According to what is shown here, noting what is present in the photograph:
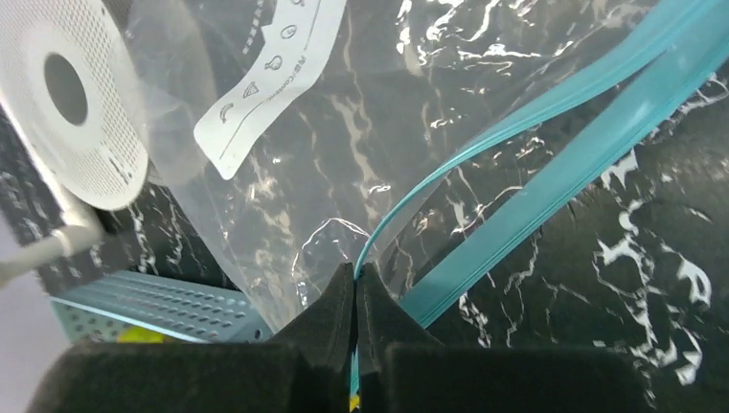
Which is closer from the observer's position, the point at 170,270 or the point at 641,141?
the point at 641,141

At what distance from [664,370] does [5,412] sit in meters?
0.92

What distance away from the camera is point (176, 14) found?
309 mm

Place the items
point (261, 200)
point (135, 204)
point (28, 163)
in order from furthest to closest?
point (28, 163) > point (135, 204) > point (261, 200)

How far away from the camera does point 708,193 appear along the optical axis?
0.20 m

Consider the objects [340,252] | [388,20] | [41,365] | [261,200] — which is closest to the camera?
[388,20]

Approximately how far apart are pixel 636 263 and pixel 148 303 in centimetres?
41.4

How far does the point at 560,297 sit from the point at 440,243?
0.264 ft

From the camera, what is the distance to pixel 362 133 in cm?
27.9

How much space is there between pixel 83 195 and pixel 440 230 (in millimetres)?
316

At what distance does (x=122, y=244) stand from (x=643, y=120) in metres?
0.54

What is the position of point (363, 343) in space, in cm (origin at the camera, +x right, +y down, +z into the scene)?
(0.0, 2.7, 8.2)

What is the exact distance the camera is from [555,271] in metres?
0.25

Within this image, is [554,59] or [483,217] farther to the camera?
[483,217]

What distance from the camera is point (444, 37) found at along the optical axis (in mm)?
231

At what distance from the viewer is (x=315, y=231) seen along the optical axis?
332mm

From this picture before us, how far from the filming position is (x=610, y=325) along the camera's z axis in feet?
0.80

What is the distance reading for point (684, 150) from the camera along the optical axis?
0.640 feet

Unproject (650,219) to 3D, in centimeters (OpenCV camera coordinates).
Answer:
(14.7, 0.7, 21.2)

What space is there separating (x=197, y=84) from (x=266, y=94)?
0.203 ft

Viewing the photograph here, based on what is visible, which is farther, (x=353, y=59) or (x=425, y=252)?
(x=425, y=252)

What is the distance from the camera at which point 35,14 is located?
0.992 feet

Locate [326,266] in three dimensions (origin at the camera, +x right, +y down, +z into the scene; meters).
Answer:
(-0.031, 0.050, 0.339)
